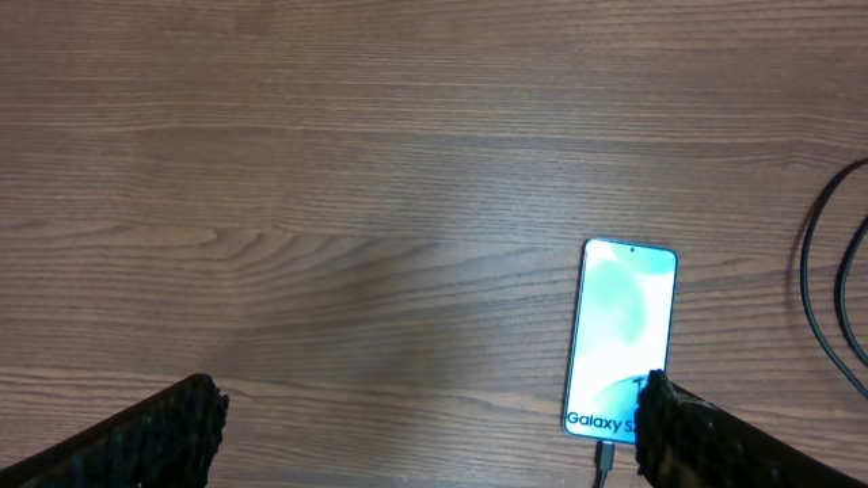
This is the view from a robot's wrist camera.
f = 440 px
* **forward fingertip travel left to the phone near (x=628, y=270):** 239 mm
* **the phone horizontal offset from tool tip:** 156 mm to the right
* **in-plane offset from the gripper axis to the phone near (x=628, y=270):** 156 mm to the right, then 102 mm down
